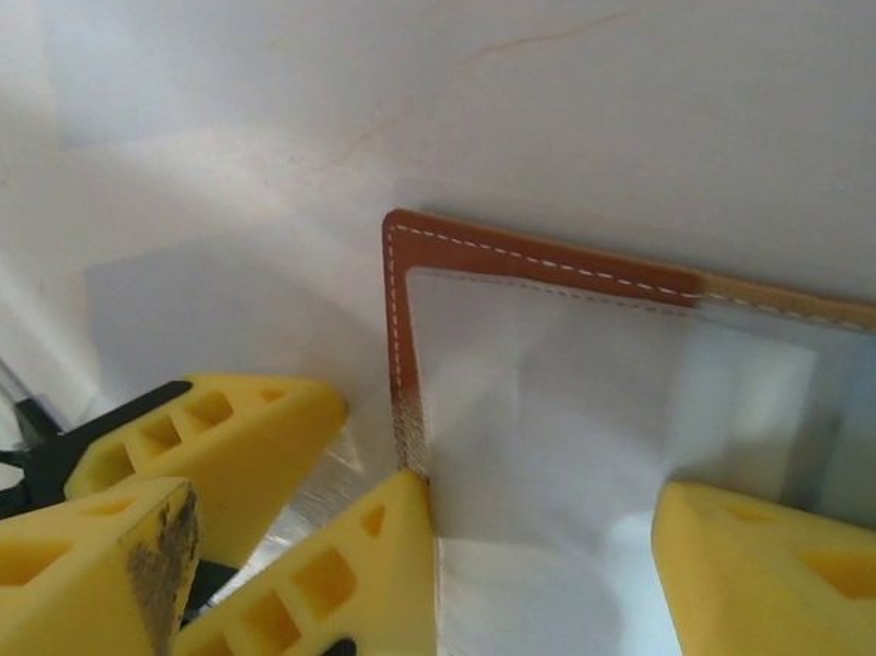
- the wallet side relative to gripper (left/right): right
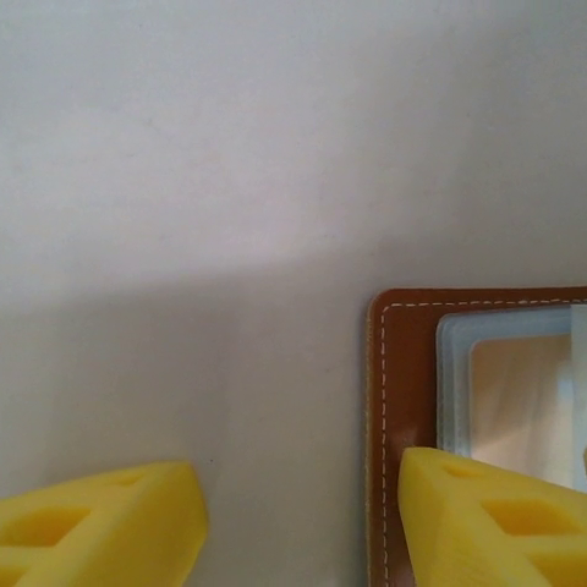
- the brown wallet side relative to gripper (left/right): right
